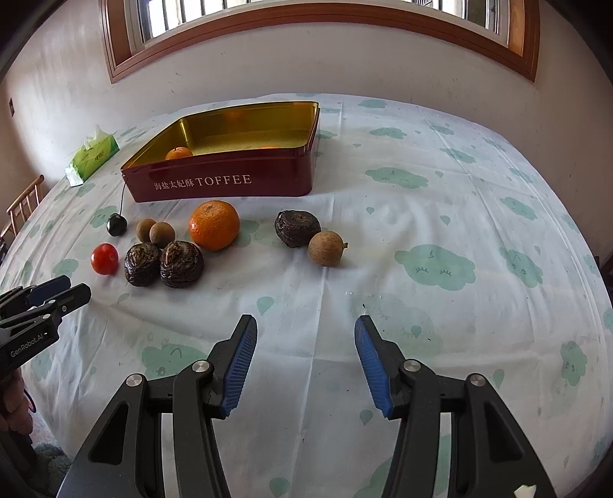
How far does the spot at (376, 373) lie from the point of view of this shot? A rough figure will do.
8cm
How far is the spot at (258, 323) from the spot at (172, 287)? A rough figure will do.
8cm
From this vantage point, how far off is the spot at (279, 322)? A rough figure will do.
14cm
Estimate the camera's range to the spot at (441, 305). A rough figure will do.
15cm
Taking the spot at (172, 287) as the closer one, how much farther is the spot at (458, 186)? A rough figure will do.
7cm
